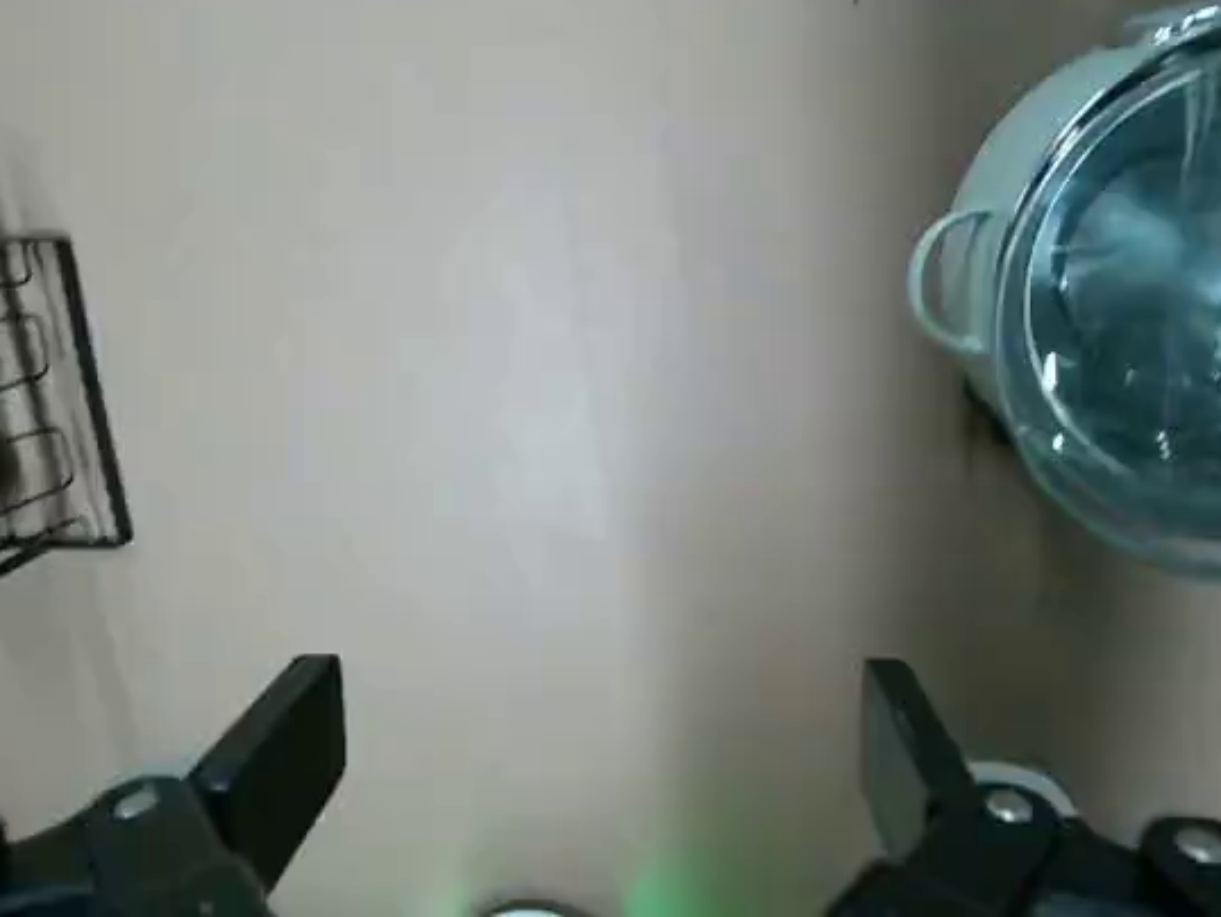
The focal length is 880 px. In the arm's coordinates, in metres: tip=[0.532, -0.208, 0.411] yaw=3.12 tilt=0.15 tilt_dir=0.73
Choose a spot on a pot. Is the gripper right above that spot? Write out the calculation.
Pot: at (1188, 384)
Going straight down, the gripper lands at: (724, 317)
Gap right in the image: about 0.254 m
Gap up in the image: about -0.023 m
Image right, in the arm's axes = (cos(yaw), sin(yaw)) = (cos(3.12), sin(3.12)) = (-1.000, 0.022)
Image up, in the arm's axes = (-sin(yaw), cos(yaw)) = (-0.022, -1.000)
Move = gap right * image right + gap up * image up = 0.254 * (-1.000, 0.022) + (-0.023) * (-0.022, -1.000) = (-0.253, 0.029) m
Target = tip + move = (0.532, -0.208) + (-0.253, 0.029) = (0.279, -0.179) m
Distance to move = sqrt((-0.253)^2 + 0.029^2) = 0.255 m
Lined up (within 0.02 m)? 0.255 >= 0.02, so no
